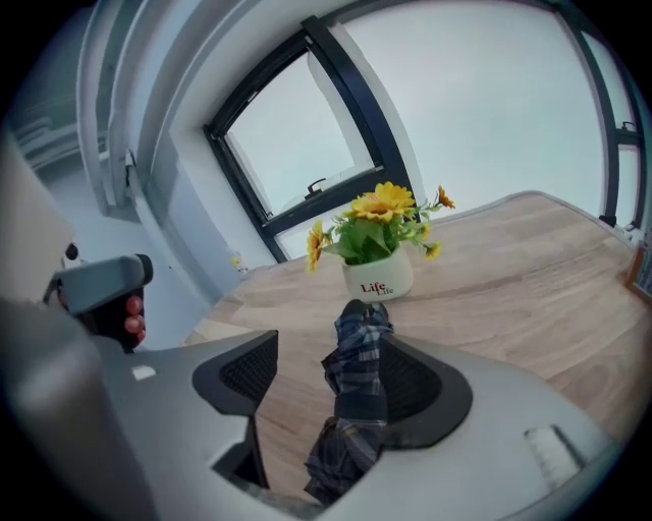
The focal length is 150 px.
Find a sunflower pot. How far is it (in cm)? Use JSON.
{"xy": [380, 273], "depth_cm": 22.7}
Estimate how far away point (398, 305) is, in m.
0.227
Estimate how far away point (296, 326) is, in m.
0.297
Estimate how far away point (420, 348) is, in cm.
6.1
